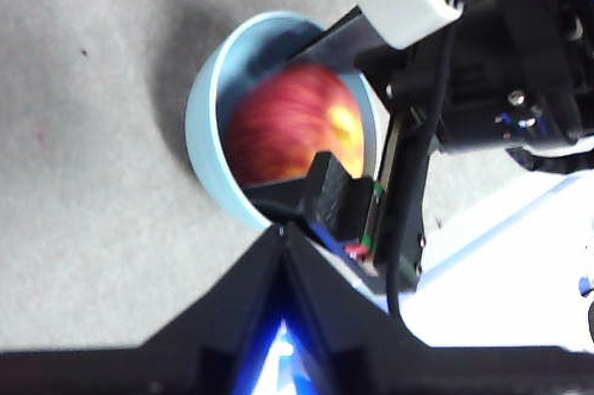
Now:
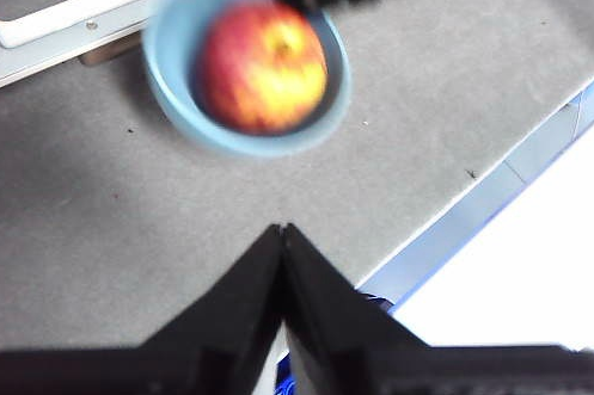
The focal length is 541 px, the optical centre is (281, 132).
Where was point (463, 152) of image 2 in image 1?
[437, 196]
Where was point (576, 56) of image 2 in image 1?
hidden
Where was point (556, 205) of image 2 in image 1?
[499, 276]
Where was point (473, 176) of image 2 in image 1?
[440, 224]
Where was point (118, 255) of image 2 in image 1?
[23, 221]
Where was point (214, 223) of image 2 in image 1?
[159, 209]
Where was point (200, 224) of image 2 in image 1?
[141, 206]
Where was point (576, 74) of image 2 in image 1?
hidden
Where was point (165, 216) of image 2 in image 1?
[100, 183]
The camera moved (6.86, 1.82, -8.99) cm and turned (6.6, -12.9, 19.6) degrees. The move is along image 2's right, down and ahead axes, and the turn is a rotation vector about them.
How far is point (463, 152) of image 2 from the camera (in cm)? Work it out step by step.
Match in image 1: (437, 196)
Lens distortion: small
Without the rotation = (437, 196) rotated by (-6.6, 12.9, -19.6) degrees = (608, 184)
Disparity in x = 608 - 463 = 145 px
Pixels from centre = 608 - 281 = 327 px
Depth = (focal length × move right - pixels from centre × move ahead) / disparity = (541 × 6.86 - 327 × (-8.99)) / 145 = (3711.26 - (-2939.73)) / 145 = 6650.99 / 145 = 45.9 cm
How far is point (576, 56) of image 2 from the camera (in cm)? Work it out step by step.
Match in image 1: hidden, so can't triangulate
Depth ≈ 53.7 cm
